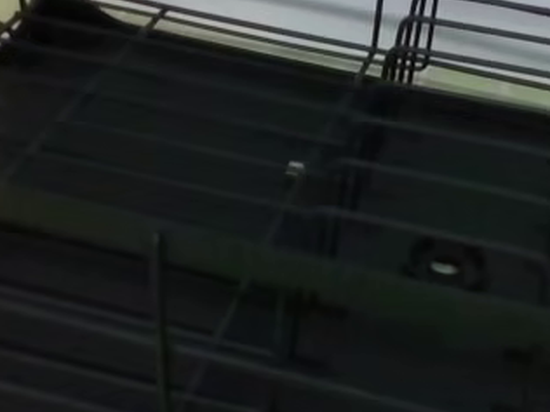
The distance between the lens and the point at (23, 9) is sixty centimetres.
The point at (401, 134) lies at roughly fifty-three centimetres from the camera.
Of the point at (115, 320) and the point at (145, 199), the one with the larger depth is the point at (145, 199).
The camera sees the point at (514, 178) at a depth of fifty-one centimetres.
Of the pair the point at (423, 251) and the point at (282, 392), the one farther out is the point at (423, 251).
